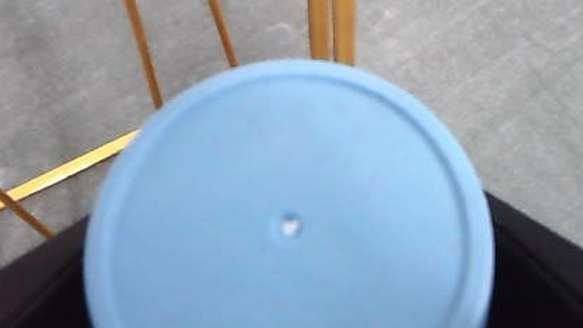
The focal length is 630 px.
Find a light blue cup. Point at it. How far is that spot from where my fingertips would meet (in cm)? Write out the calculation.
Where the fingertips would meet: pixel (301, 206), depth ≈ 13.3 cm
Light blue cup: pixel (289, 245), depth ≈ 8.7 cm
Ahead = object depth − fingertip depth = 8.7 − 13.3 = -4.6 cm
Right of the fingertips ≈ -0.2 cm
Down from the fingertips ≈ -0.4 cm
Distance = √(ahead² + right² + down²) = √((-4.6)² + (-0.2)² + (-0.4)²) = 4.6 cm
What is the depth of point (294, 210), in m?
0.090
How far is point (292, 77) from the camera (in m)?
0.104
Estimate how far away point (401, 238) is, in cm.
8.7
